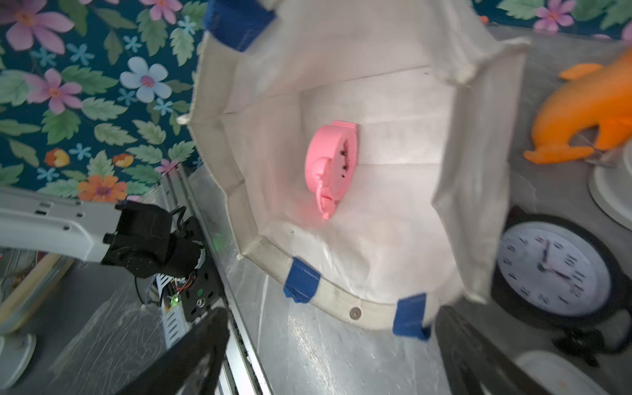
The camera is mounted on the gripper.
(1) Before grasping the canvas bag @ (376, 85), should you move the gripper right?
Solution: yep
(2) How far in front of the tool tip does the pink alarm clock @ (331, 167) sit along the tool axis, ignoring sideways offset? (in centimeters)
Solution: 20 centimeters
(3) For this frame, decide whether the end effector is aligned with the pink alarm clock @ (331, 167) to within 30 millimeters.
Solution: yep
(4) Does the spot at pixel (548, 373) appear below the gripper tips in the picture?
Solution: yep
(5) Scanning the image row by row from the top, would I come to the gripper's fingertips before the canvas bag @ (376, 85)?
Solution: nope
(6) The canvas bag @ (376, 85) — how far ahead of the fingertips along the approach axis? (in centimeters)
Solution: 25 centimeters
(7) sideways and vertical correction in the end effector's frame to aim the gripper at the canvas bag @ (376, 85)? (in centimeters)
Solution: right 6 centimeters and up 8 centimeters
